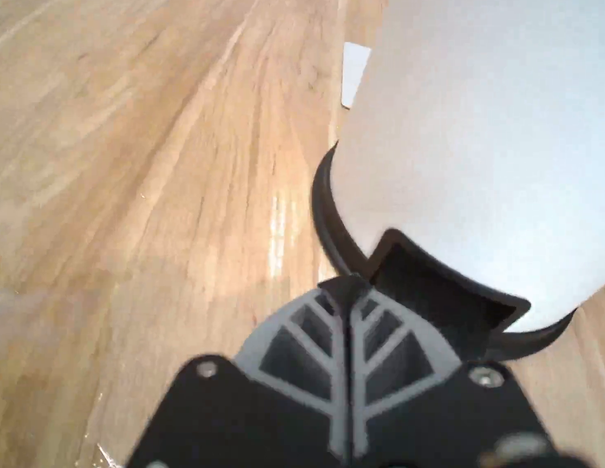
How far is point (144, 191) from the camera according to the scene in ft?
0.708

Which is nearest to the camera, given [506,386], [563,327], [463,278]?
[506,386]

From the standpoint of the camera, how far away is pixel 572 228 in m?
0.124

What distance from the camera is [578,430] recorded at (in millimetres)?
178

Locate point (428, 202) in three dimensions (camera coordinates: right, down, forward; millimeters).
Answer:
(48, -12, 149)

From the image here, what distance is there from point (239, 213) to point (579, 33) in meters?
0.176

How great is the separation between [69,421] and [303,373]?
113 millimetres

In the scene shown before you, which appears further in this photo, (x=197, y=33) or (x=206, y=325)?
(x=197, y=33)

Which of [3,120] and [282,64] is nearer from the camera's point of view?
[3,120]

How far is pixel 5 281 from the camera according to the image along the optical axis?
17.0 cm

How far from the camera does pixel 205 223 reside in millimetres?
212

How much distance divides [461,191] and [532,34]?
0.058m

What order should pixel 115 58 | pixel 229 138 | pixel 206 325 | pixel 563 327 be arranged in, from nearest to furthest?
pixel 206 325 < pixel 563 327 < pixel 229 138 < pixel 115 58

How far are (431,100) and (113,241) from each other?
0.519 feet

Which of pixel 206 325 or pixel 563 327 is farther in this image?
pixel 563 327

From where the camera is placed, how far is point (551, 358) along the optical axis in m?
0.202

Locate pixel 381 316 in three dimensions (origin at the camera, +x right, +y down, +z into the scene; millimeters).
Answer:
(18, 19, 93)

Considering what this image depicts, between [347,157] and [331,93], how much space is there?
14.4 cm

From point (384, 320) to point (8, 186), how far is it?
0.206 meters

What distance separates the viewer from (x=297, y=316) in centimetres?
9.5

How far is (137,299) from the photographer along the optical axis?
18.0cm

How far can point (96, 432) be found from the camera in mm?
145

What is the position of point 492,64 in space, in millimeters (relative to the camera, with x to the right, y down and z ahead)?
(56, -50, 106)
